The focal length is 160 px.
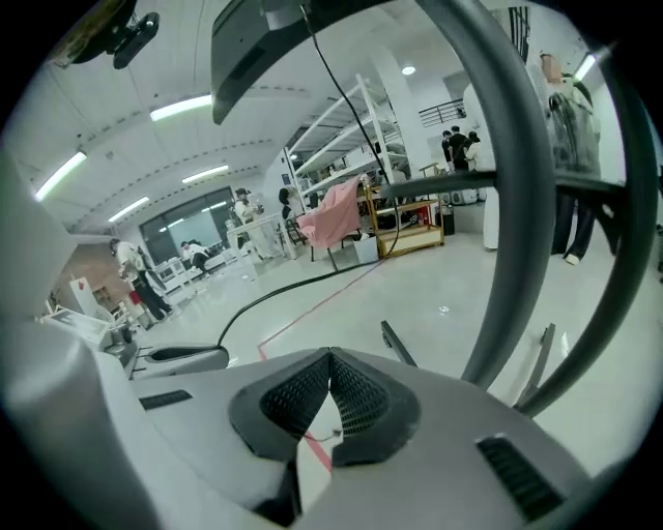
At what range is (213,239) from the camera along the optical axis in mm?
4527

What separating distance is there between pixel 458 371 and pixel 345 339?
54.0cm

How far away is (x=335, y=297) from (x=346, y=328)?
351 millimetres

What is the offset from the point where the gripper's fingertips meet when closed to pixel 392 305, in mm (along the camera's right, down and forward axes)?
(375, 169, 800)

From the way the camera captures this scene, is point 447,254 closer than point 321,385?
No

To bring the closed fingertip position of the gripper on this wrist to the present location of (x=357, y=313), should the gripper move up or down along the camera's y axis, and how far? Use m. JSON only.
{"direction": "down", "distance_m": 0.217}

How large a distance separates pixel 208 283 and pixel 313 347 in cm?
342.9

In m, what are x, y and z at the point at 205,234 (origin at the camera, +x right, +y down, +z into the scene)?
(-4.162, -1.163, 4.311)

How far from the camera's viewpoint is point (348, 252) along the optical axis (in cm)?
205.0

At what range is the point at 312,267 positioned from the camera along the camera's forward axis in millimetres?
1902

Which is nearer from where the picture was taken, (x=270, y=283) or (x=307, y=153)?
(x=270, y=283)

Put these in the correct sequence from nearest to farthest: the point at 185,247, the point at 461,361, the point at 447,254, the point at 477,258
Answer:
1. the point at 461,361
2. the point at 477,258
3. the point at 447,254
4. the point at 185,247

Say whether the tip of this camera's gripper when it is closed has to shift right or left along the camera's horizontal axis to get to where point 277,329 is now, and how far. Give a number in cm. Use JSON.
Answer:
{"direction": "left", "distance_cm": 36.7}

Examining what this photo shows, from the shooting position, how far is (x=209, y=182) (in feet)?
13.34

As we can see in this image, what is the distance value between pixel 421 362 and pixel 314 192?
3.15 metres

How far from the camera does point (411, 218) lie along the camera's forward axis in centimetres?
183.9

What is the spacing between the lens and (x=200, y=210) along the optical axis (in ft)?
13.40

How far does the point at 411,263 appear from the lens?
1.29 m

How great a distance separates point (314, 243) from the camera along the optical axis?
5.786 ft

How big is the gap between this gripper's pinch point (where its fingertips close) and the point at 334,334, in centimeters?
79.1

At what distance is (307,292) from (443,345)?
42.92 inches

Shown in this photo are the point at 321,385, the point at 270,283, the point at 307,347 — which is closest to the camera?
the point at 321,385

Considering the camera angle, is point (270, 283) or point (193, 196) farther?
point (193, 196)

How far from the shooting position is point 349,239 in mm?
2573

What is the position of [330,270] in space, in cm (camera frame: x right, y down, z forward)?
(-0.6, 1.3, 166.3)

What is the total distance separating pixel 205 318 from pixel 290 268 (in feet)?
4.05

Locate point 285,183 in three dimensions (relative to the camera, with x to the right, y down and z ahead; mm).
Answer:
(-1815, -3383, 5592)
